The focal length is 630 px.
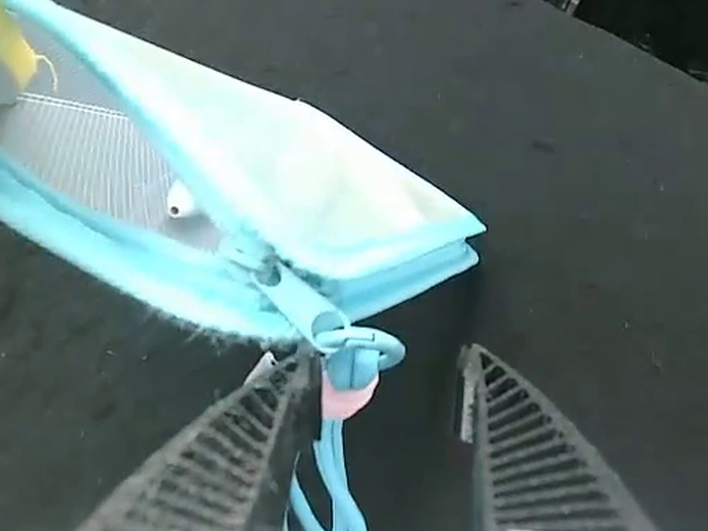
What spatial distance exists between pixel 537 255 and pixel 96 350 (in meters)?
0.20

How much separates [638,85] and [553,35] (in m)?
0.06

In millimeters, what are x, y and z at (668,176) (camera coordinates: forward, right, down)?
(341, 173, -49)

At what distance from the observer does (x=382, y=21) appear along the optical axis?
1.218ft

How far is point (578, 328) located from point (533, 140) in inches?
4.38

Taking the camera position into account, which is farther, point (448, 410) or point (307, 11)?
point (307, 11)

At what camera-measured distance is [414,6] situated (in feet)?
1.25

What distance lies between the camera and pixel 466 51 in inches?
14.50

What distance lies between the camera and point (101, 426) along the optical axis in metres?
0.24

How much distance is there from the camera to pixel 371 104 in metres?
0.34

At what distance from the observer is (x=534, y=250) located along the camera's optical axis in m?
0.30

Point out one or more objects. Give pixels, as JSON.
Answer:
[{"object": "zip slider", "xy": [292, 299]}]

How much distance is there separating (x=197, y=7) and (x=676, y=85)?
288 mm

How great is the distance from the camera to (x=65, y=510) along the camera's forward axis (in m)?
0.23

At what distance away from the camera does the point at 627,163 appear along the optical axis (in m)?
0.34

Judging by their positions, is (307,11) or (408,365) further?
(307,11)

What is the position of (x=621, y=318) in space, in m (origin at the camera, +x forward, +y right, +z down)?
(0.293, 0.126, 0.025)
